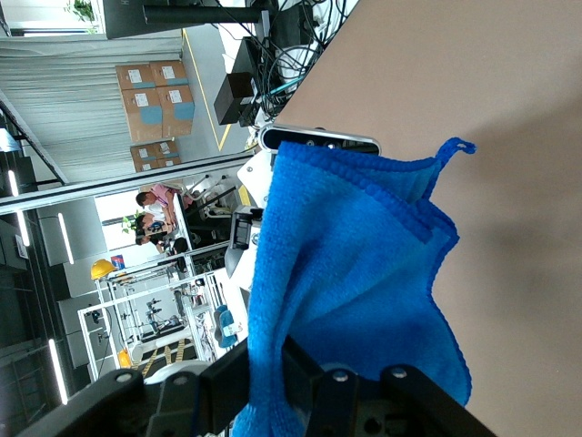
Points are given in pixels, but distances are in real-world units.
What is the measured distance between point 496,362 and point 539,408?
65 mm

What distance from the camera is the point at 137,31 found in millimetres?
890

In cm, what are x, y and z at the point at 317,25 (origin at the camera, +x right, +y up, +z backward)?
(4.9, 39.1, -70.2)

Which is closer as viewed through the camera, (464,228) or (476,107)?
(476,107)

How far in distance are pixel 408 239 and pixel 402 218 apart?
0.035 ft

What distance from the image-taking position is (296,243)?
0.132 m

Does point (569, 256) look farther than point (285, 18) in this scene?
No

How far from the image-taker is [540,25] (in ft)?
1.205

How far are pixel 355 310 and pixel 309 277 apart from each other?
0.029 metres

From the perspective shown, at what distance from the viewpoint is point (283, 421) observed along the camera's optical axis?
0.126 metres

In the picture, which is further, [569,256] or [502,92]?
[502,92]

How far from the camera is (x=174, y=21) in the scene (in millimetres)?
823

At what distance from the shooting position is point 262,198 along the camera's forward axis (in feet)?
0.785

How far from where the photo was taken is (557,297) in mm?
399

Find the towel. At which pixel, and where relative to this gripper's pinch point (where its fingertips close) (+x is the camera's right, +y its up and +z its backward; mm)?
(355, 256), offset (36, 45, 19)

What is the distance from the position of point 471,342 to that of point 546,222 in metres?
0.213

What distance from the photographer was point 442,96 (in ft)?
1.592

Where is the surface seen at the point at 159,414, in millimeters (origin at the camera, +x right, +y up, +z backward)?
(-34, -50, -90)
